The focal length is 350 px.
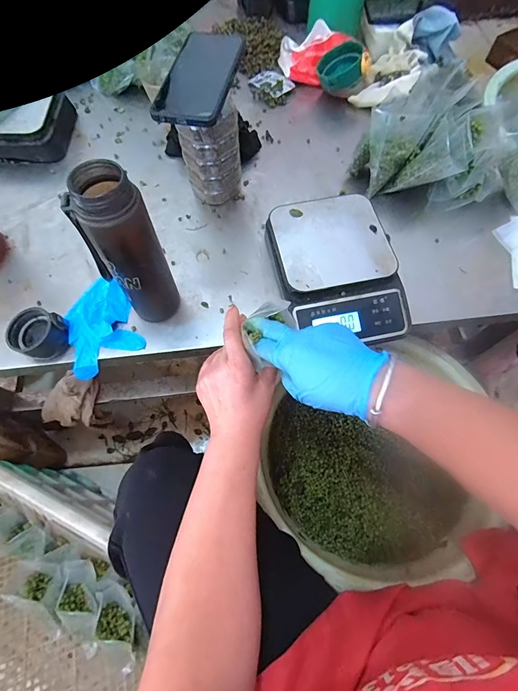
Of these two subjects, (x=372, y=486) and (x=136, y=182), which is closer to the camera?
(x=372, y=486)

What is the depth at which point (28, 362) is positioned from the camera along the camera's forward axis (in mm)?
448

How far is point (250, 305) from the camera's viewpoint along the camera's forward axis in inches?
18.91

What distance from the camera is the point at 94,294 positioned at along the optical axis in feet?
1.580

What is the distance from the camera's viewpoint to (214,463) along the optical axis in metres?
0.341

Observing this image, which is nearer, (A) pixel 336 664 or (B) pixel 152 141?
(A) pixel 336 664

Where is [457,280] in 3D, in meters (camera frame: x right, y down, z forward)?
(0.281, -0.092, 0.493)

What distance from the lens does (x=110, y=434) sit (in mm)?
835

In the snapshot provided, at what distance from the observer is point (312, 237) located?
1.534 feet

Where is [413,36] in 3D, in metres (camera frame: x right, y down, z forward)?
(0.279, -0.559, 0.631)

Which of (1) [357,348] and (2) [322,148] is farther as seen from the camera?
(2) [322,148]

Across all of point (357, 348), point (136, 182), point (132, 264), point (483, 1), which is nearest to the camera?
point (357, 348)

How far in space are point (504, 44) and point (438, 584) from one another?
1873 mm

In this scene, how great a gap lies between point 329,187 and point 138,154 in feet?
1.114

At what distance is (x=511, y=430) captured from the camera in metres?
0.262

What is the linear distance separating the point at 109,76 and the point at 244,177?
347mm

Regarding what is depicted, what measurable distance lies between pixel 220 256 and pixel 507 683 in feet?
1.634

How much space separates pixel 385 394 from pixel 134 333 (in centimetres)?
32.9

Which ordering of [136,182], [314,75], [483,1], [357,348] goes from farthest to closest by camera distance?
[483,1] → [314,75] → [136,182] → [357,348]

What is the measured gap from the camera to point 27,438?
722mm

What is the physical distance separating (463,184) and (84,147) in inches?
24.78

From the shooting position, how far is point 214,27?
746mm

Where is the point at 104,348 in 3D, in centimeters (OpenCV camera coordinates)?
(-20.2, 0.4, 45.6)
